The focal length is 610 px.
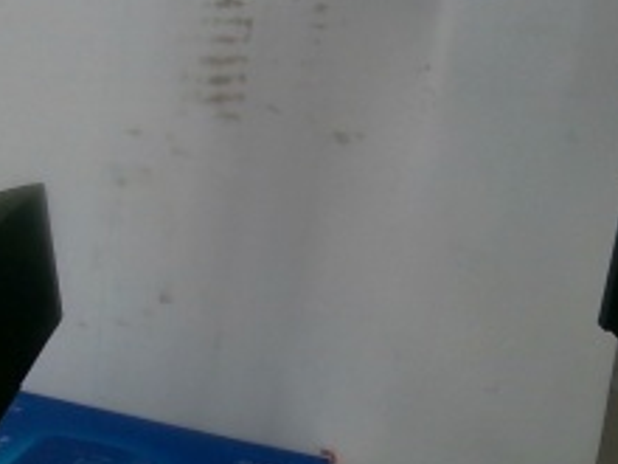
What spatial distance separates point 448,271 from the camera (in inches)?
13.86

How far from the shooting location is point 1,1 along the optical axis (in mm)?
362

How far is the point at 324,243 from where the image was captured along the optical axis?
1.172ft

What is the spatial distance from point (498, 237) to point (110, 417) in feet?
0.84

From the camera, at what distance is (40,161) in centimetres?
37.1

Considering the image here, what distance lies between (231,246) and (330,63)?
0.12 metres

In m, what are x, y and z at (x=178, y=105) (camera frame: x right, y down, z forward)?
(-0.078, -0.076, 0.357)

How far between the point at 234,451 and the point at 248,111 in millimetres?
199

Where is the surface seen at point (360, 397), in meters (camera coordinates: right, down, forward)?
(0.029, 0.096, 0.366)

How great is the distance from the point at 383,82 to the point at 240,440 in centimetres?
22.8

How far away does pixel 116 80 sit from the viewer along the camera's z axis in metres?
0.36

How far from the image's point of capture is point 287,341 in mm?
366

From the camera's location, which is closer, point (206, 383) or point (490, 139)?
point (490, 139)

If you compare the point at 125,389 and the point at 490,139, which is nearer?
the point at 490,139

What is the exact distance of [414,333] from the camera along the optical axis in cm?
35.8

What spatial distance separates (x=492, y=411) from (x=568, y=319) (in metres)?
0.07

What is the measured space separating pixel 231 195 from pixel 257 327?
8.0 centimetres

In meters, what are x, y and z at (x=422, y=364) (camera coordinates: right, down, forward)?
(0.064, 0.075, 0.360)

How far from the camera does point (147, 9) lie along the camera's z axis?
35.2 cm

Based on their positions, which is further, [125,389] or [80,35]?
[125,389]

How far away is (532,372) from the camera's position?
354mm
